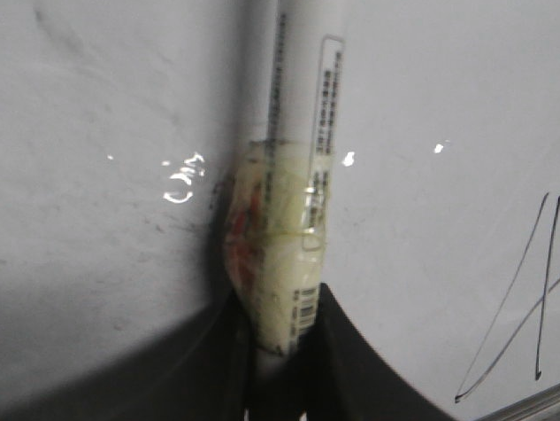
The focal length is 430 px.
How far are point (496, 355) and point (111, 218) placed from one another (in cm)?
14.4

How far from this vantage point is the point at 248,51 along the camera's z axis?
0.308 ft

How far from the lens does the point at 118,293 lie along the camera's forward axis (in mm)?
99

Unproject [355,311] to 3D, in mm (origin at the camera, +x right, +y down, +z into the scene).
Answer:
(22, 29, 128)

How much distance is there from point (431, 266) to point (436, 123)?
0.143ft

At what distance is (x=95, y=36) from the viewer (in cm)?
8.1

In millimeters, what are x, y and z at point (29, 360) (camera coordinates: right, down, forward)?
(-53, 32, 95)

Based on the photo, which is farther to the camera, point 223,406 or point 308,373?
point 308,373

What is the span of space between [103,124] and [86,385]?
0.060 meters

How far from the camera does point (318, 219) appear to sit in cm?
8.2

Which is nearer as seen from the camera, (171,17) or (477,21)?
(171,17)

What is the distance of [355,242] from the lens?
0.395ft

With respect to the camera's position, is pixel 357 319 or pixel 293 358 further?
pixel 357 319

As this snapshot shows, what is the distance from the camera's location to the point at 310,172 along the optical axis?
79 mm

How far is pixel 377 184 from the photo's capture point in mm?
118

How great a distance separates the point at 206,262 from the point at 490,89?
92mm

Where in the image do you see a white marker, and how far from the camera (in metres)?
[298,113], 0.077 metres

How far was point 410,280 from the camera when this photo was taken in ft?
0.434
